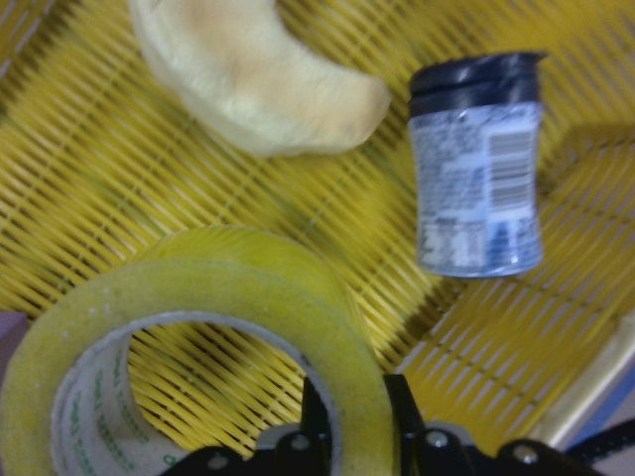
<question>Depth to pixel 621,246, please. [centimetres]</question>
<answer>17.2 centimetres</answer>
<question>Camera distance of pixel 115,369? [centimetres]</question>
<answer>16.7 centimetres</answer>
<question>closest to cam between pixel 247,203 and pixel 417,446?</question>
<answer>pixel 417,446</answer>
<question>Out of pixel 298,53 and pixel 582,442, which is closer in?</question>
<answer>pixel 298,53</answer>
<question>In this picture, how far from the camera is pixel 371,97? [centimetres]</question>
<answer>17.9 centimetres</answer>
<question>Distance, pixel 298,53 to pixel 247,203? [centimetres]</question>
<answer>6.9 centimetres</answer>
